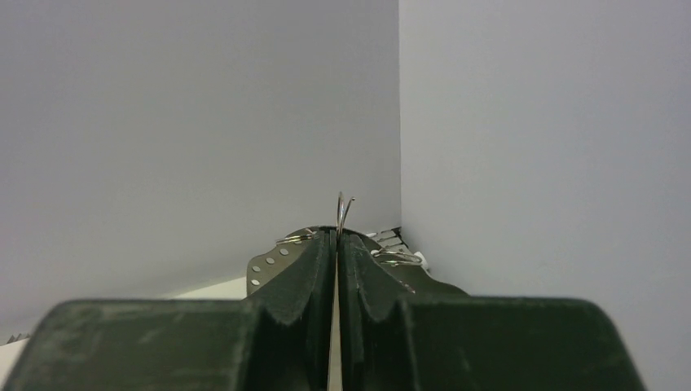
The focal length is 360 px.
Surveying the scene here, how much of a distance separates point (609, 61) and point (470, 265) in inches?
14.03

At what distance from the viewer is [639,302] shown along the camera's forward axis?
320mm

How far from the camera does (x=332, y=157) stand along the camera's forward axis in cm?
68.2

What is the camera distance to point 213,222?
66.2 centimetres

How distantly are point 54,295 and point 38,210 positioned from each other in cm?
17.3

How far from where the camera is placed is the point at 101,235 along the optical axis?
1.970 ft

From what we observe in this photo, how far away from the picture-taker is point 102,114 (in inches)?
20.42

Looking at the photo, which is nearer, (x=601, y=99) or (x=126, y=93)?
(x=601, y=99)

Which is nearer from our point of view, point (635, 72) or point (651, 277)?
point (635, 72)

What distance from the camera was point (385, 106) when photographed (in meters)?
0.670

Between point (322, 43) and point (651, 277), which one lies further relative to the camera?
point (322, 43)

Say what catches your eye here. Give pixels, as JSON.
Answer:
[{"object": "keyring", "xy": [298, 239]}]

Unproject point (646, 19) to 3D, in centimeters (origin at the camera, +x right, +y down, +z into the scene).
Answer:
(23.2, -13.4, 26.7)

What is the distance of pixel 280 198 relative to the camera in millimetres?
685

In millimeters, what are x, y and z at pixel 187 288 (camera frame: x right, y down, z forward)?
(-316, 191, 717)

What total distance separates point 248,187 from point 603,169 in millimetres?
530

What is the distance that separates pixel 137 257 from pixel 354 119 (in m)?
0.474

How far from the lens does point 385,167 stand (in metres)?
0.735
